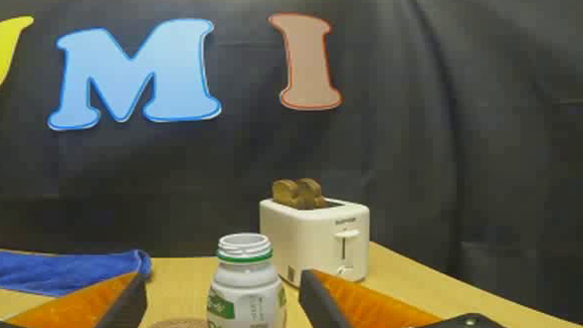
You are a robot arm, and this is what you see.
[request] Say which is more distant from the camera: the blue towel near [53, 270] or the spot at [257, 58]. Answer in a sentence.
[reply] Comparing how far the blue towel near [53, 270] and the spot at [257, 58] are from the camera, the farther is the spot at [257, 58].
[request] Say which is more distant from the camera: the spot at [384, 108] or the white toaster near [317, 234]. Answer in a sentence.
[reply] Comparing how far the spot at [384, 108] and the white toaster near [317, 234] are from the camera, the farther is the spot at [384, 108].
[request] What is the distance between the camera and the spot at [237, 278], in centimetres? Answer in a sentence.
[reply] The camera sees the spot at [237, 278] at a depth of 20.5 centimetres.
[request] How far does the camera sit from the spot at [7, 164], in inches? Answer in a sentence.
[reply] In camera coordinates, the spot at [7, 164] has a depth of 17.6 inches.
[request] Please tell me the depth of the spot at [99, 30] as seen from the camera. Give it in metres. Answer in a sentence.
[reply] Along the camera's viewing axis, the spot at [99, 30] is 0.525 metres out.
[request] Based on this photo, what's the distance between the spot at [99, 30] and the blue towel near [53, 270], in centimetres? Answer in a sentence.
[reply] The actual distance between the spot at [99, 30] and the blue towel near [53, 270] is close to 60.4 centimetres.
